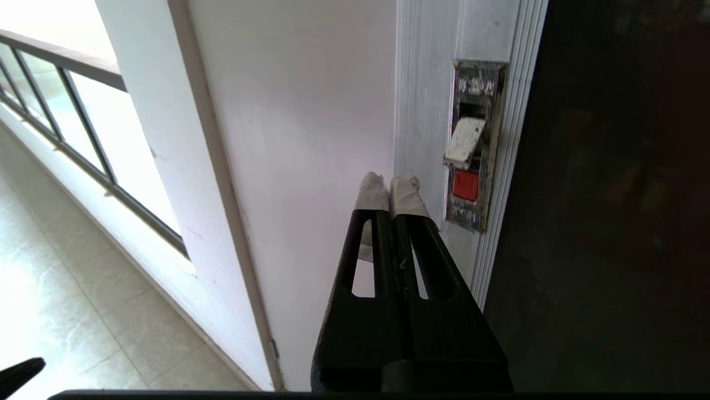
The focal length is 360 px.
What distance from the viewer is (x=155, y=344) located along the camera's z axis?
179.7 cm

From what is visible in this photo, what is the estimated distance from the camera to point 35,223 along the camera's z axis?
279.7 centimetres

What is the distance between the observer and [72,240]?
2.569m

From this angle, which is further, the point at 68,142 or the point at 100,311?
the point at 68,142

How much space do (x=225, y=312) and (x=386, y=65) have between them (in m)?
1.201

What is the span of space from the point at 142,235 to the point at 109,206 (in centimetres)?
51.1

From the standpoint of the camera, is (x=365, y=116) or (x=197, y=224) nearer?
(x=365, y=116)

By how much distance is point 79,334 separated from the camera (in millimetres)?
1886

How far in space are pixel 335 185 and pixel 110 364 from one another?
1794 mm

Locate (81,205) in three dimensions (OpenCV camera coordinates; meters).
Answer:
(-2.237, 0.044, 2.915)

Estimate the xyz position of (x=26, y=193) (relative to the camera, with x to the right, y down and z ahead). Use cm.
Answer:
(-297.3, -6.1, 322.7)

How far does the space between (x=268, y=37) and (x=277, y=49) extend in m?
0.024

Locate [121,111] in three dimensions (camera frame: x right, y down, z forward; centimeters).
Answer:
(-91.9, -34.8, 140.2)

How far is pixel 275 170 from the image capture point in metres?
0.729

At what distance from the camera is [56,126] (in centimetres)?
257.3

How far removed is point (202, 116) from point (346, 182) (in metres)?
0.416

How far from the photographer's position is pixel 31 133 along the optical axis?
2998 millimetres

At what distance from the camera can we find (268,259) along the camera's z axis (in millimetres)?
939

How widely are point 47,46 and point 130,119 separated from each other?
0.846 meters

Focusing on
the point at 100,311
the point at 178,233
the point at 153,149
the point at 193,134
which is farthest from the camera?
the point at 100,311

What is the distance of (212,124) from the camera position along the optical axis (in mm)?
814

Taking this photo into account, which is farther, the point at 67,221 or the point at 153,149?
the point at 67,221

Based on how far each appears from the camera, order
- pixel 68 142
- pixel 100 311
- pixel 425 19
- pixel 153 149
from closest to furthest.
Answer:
1. pixel 425 19
2. pixel 153 149
3. pixel 100 311
4. pixel 68 142
